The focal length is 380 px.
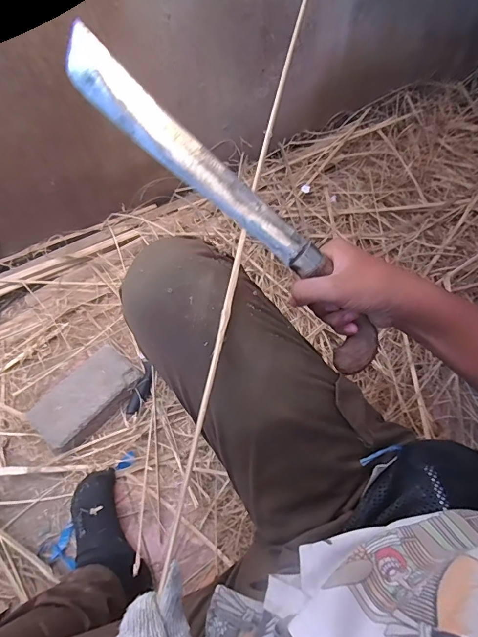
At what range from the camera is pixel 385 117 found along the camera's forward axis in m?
0.948

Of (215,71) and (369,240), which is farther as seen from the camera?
(369,240)

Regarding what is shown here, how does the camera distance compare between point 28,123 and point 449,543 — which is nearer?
point 449,543

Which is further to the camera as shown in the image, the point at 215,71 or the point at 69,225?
the point at 69,225

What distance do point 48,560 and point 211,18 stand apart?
983 mm

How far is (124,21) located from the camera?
0.598m

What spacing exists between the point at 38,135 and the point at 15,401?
1.715 ft

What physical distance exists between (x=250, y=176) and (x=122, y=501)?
756 millimetres

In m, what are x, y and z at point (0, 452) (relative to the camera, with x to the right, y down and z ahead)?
(-0.466, 0.263, 0.748)

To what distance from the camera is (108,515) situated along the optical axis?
2.172 ft

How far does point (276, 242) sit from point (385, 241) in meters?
0.564

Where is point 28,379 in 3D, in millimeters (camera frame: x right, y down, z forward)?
(-442, 129, 808)

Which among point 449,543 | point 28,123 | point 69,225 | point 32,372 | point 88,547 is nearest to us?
point 449,543

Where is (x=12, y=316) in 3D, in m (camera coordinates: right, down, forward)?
(-0.508, -0.005, 0.863)

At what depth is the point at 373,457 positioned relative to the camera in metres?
0.344

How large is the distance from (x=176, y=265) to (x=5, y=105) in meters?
0.559

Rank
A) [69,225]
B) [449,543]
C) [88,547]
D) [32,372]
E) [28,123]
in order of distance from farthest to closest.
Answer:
[69,225]
[32,372]
[28,123]
[88,547]
[449,543]

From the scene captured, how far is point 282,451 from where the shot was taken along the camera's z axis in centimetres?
34.1

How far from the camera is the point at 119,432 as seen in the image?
0.743m

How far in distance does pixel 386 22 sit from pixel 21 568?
1252 mm

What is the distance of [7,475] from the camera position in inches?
28.74

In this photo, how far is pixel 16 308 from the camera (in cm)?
87.0

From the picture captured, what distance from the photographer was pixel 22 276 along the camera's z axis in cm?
85.2
